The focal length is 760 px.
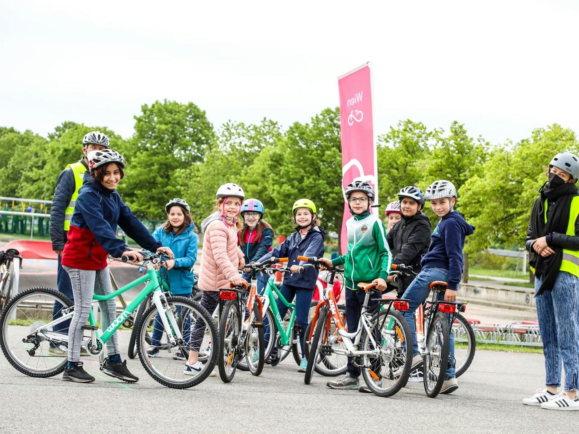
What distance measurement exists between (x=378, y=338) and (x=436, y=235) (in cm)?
122

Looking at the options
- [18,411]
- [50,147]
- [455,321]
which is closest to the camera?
[18,411]

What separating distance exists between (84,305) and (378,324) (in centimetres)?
267

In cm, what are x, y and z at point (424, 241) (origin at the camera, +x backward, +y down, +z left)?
(-826, 27, -147)

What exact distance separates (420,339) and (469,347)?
1019 mm

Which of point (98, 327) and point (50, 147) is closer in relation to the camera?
point (98, 327)

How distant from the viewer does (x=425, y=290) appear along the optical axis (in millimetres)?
7610

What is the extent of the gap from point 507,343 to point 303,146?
130 feet

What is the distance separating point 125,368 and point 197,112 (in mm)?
64745

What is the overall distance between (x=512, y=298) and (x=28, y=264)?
64.6 ft

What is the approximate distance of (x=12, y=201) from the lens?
80.2m

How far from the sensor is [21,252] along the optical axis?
22407 mm

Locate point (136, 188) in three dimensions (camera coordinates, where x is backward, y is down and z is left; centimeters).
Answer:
(-6744, -250, 1357)

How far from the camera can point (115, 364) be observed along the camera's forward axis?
6.68m

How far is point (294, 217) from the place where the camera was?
8.66 m

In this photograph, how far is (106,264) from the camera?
6811 millimetres

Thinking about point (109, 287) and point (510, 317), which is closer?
point (109, 287)

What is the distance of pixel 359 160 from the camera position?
11639 millimetres

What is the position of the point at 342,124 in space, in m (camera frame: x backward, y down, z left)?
(-12.14, -1.48, -0.85)

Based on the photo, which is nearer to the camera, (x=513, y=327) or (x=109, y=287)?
(x=109, y=287)

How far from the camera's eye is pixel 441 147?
144 ft

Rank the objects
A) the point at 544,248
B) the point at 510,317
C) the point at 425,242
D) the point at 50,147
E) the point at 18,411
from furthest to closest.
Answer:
1. the point at 50,147
2. the point at 510,317
3. the point at 425,242
4. the point at 544,248
5. the point at 18,411

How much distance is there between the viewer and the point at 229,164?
202 ft
